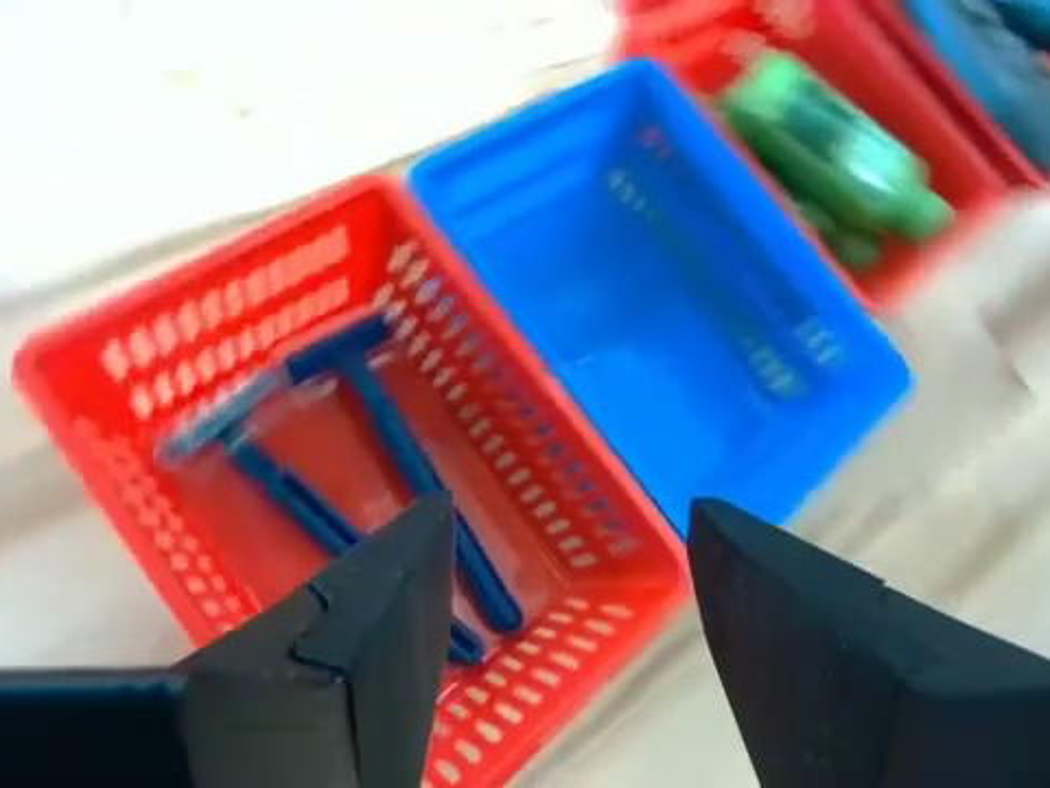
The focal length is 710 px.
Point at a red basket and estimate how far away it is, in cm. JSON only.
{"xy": [141, 362], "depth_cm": 21.0}
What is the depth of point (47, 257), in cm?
25.8
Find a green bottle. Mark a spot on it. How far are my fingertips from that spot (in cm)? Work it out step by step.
Where the fingertips would meet: at (574, 524), depth ≈ 11.0 cm
Green bottle: at (841, 163), depth ≈ 33.3 cm
Forward = object depth - fingertip depth = 33.3 - 11.0 = 22.3 cm
Right of the fingertips ≈ 14.7 cm
Down from the fingertips ≈ -13.2 cm
Total distance = √(forward² + right² + down²) = √(22.3² + 14.7² + (-13.2)²) = 29.8 cm
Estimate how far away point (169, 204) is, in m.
0.281
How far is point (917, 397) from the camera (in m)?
0.341
